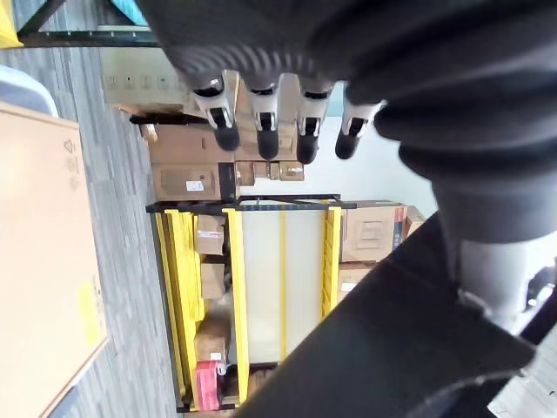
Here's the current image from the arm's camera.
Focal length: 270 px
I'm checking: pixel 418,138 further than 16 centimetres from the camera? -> no
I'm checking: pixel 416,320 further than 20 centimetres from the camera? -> no
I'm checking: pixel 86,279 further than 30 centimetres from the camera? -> yes
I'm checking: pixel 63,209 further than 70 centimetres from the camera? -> no
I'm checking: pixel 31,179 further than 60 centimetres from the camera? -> no
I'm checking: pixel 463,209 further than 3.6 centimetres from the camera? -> yes
